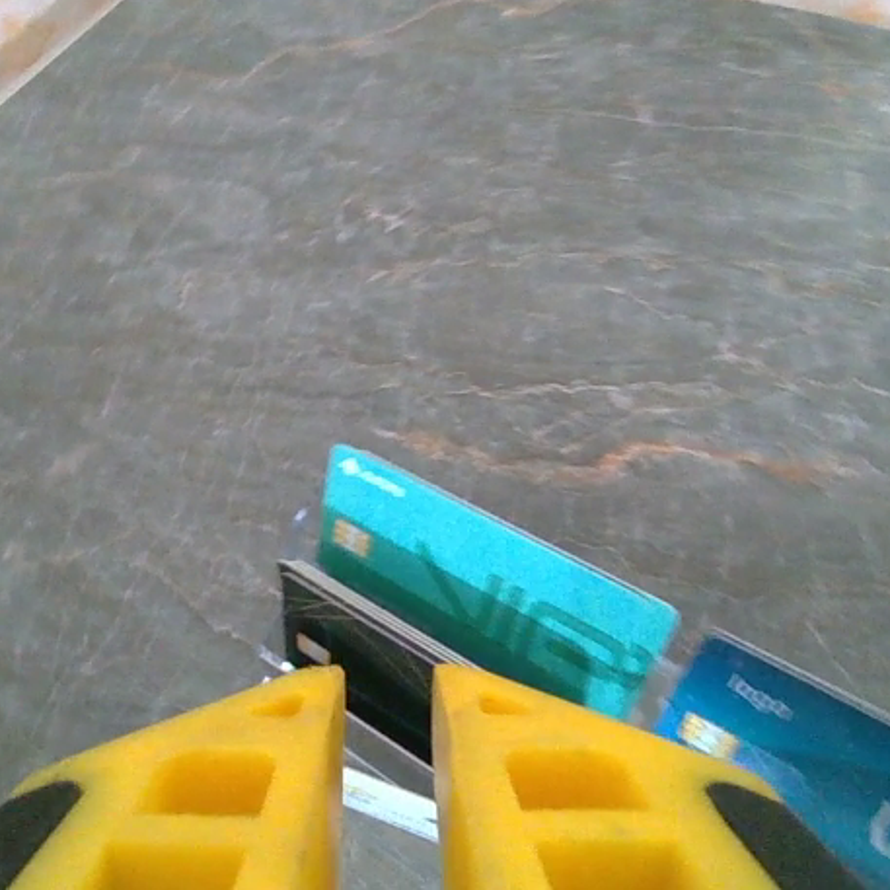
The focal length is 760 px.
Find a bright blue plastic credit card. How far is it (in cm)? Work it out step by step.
Pixel: (522, 608)
Edges: (324, 509), (647, 672)
Apparent span = √((647 − 324)² + (672 − 509)²) = 362 px
Real span ≈ 8.9 cm
Depth = focal length × real span ÷ apparent span = 760 × 8.9 ÷ 362 = 18.7 cm
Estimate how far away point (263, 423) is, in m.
0.337
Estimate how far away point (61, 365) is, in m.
0.376
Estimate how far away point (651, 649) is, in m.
0.168
